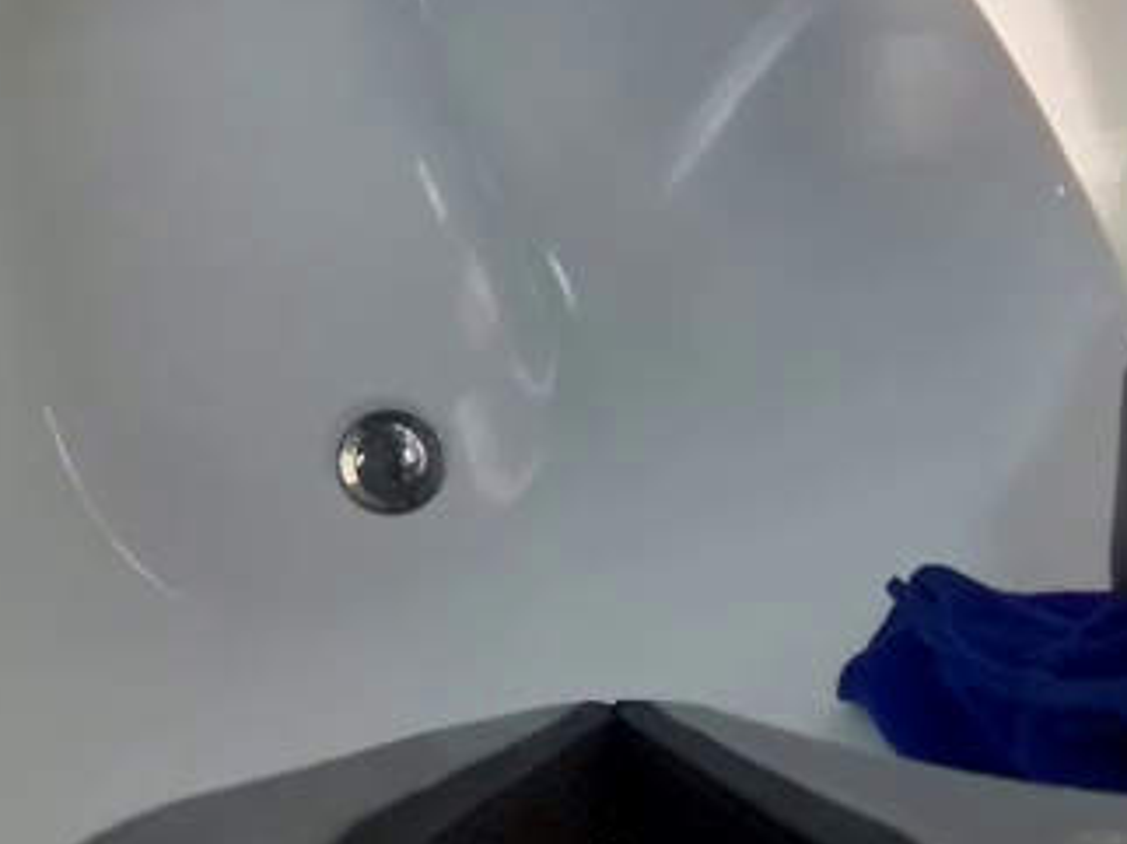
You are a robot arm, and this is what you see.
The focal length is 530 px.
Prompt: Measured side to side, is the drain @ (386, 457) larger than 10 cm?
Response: no

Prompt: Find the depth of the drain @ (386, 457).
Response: That's 332 mm.

